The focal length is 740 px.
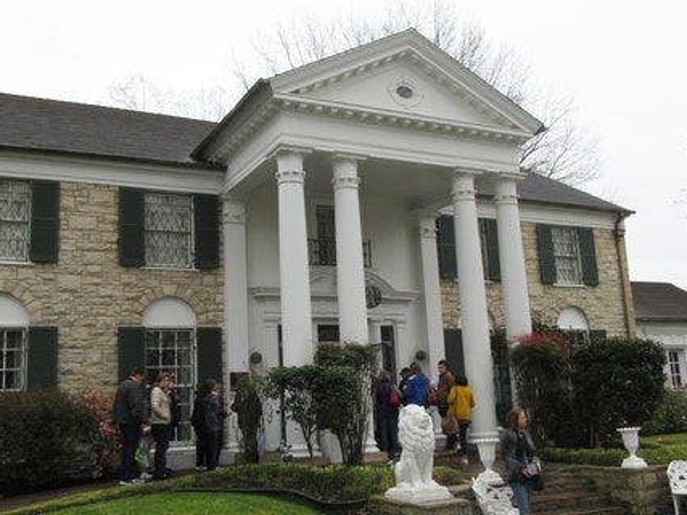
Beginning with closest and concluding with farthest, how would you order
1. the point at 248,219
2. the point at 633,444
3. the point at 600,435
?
the point at 633,444
the point at 600,435
the point at 248,219

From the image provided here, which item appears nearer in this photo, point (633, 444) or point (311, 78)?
point (633, 444)

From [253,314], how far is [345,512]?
22.7ft

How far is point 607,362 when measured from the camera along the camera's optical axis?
42.6ft

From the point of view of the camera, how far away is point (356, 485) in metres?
9.79

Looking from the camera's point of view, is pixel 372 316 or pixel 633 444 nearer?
pixel 633 444

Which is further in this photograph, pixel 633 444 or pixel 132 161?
pixel 132 161

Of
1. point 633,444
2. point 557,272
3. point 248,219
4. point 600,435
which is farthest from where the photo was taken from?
point 557,272

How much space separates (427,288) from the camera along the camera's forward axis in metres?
17.3

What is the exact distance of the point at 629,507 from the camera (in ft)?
35.4

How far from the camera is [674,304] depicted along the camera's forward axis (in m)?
25.3

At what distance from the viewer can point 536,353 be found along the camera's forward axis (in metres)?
13.6

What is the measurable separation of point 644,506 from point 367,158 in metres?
7.35

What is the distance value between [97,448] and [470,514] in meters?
6.59

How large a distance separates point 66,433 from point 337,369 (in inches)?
177

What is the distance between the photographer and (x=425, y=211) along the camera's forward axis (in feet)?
57.4

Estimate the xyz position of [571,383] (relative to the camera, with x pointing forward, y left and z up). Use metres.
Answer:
(13.62, -4.15, -2.30)

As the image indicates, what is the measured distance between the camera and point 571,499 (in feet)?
35.4

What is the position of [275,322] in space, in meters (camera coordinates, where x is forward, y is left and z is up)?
(15.59, 1.43, -1.38)

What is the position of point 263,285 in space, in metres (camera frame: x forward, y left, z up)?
(15.64, 1.71, -0.60)

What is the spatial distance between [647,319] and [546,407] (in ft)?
35.1

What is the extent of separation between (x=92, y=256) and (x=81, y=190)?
53.0 inches

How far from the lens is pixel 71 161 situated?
1437cm
